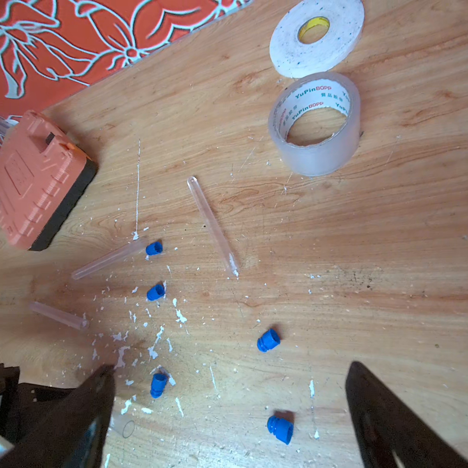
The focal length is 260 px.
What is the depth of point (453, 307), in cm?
21.6
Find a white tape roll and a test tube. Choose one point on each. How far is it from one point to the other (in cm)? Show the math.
White tape roll: at (298, 59), depth ≈ 35.2 cm
Test tube: at (220, 241), depth ≈ 32.9 cm
Difference in the image plane ≈ 24.9 cm
Depth difference = 35.2 - 32.9 = 2.3 cm
Total distance = sqrt(difference in the image plane^2 + depth difference^2) = sqrt(24.9^2 + 2.3^2) = 25.0 cm
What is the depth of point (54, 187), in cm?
45.3
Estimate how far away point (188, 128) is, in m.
0.42
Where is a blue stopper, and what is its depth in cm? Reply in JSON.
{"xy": [269, 340], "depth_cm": 26.0}
